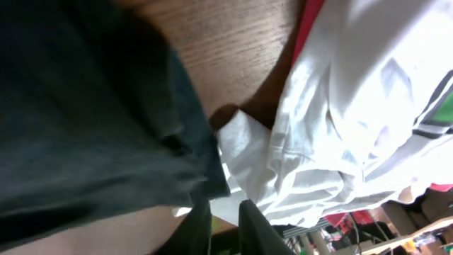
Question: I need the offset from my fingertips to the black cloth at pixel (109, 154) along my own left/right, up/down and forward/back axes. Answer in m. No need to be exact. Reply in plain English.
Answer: Seen from the gripper's frame, the fingertips reach the black cloth at pixel (109, 154) by moving 0.06 meters to the left, 0.01 meters up and 0.02 meters forward.

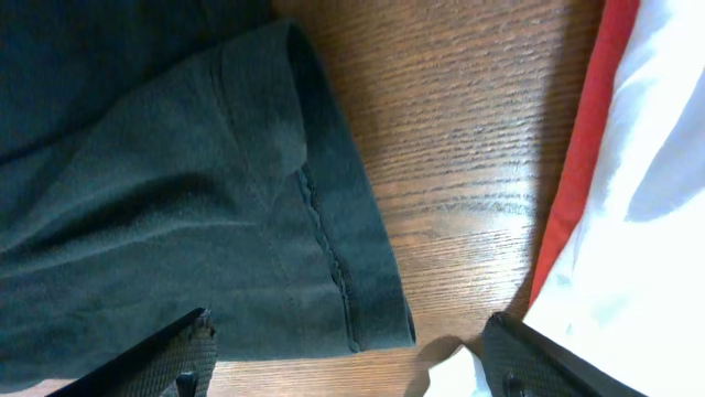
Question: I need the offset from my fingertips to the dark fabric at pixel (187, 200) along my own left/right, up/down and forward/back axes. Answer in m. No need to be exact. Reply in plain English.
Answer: Seen from the gripper's frame, the fingertips reach the dark fabric at pixel (187, 200) by moving 0.06 meters to the left, 0.01 meters up and 0.05 meters forward.

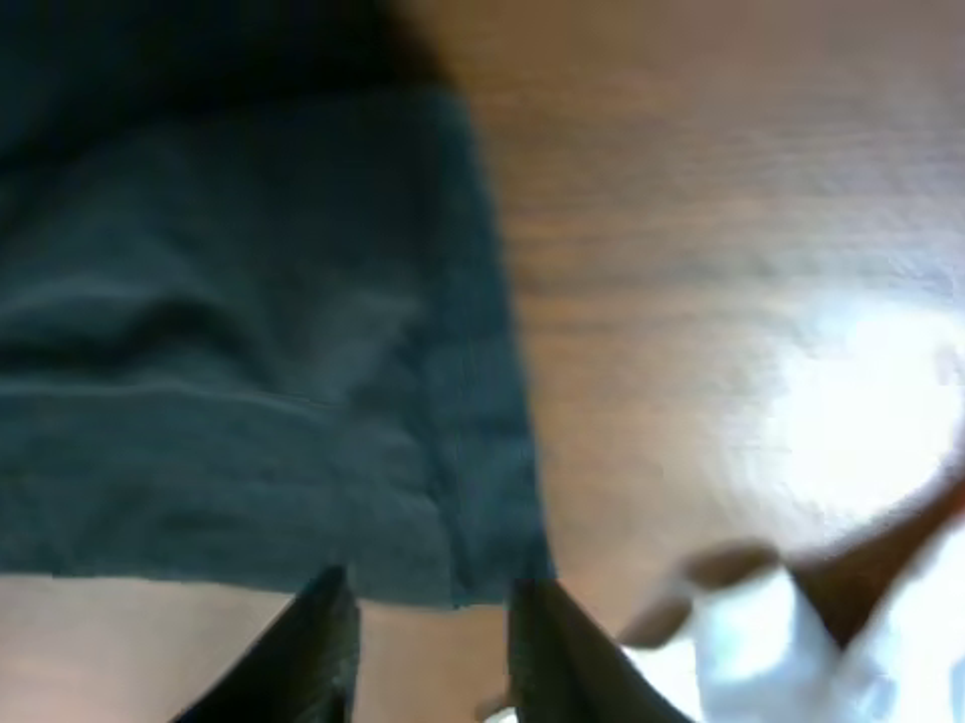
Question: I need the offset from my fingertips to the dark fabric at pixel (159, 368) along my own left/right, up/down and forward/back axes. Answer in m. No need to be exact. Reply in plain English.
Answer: Seen from the gripper's frame, the fingertips reach the dark fabric at pixel (159, 368) by moving 0.07 meters to the left, 0.00 meters up and 0.07 meters forward.

